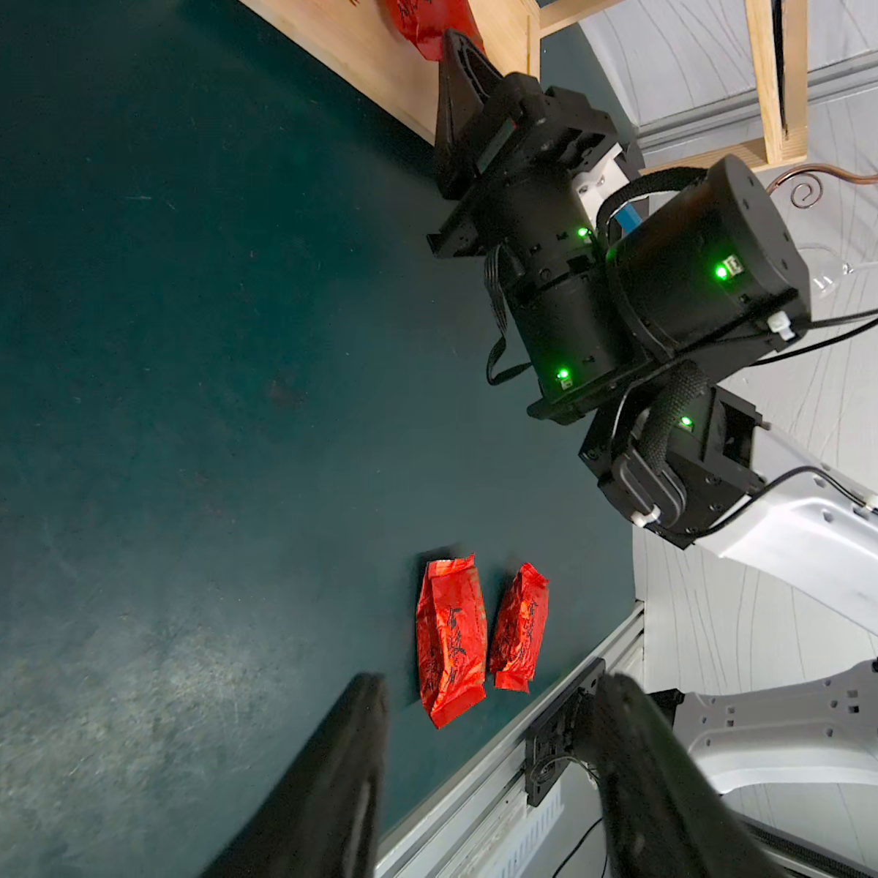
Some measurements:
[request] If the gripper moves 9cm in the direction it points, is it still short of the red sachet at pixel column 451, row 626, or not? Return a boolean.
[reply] true
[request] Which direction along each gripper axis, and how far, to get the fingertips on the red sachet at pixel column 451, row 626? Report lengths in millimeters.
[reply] It's 29mm left, 178mm down and 178mm forward.
